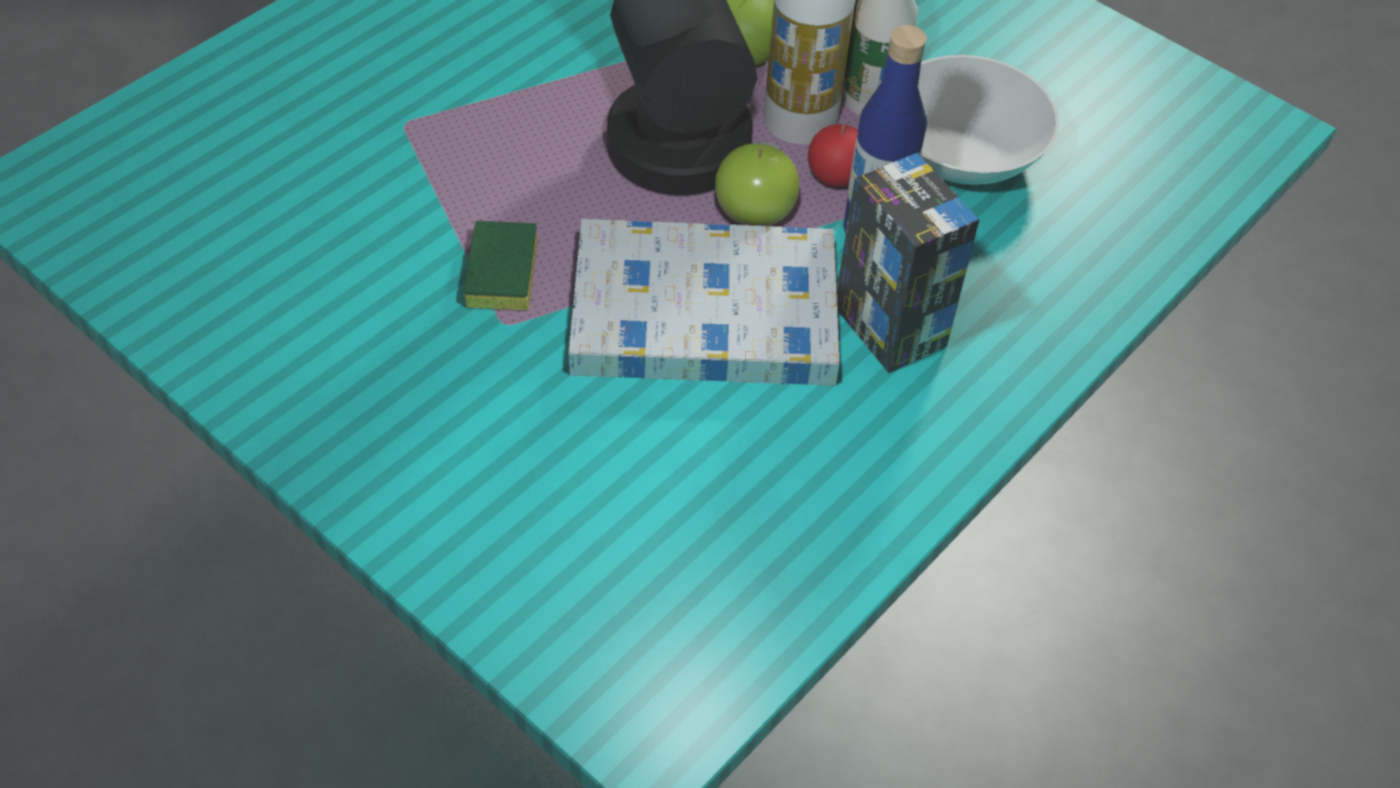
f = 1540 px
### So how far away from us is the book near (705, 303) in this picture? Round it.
~1.4 m

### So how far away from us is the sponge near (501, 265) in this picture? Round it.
~1.4 m

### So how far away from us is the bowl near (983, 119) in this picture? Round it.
~1.6 m

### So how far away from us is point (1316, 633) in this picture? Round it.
~2.2 m

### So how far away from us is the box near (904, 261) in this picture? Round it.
~1.3 m

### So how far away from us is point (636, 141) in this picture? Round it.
~1.5 m

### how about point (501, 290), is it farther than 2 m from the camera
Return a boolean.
false

